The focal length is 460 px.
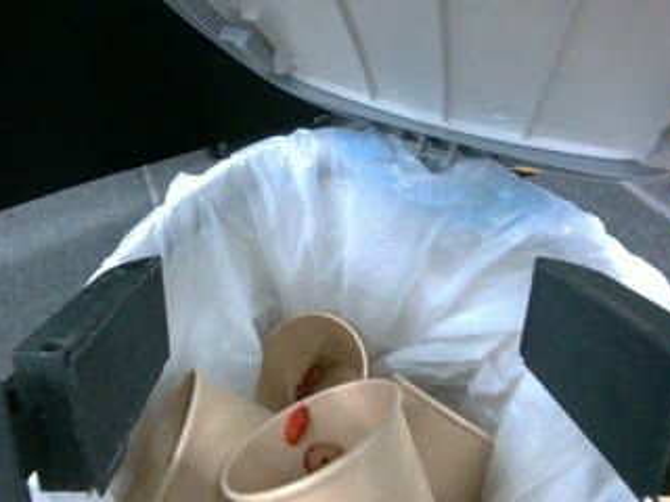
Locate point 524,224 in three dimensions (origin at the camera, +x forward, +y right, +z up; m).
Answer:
(0.193, 0.078, 0.011)

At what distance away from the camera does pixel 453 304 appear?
0.756 ft

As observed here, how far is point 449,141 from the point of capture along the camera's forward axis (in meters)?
0.204

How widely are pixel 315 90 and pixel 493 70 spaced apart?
0.284ft

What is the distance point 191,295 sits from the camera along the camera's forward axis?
210mm

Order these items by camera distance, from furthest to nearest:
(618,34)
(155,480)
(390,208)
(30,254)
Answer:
(30,254), (390,208), (155,480), (618,34)

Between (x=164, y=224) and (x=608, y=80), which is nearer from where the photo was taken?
(x=608, y=80)

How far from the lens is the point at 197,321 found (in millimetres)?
218

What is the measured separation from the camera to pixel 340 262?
249 mm

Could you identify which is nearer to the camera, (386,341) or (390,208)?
(390,208)

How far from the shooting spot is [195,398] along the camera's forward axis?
0.187 metres

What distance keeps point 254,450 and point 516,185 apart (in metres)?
0.153

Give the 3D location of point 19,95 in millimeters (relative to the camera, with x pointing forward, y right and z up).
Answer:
(838, -613, 304)

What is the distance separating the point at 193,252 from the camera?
205mm

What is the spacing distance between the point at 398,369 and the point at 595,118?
0.165 meters

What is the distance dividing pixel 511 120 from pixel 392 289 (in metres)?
0.103

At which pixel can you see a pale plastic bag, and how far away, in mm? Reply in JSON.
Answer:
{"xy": [386, 229], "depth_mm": 218}

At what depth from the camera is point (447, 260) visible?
0.694ft
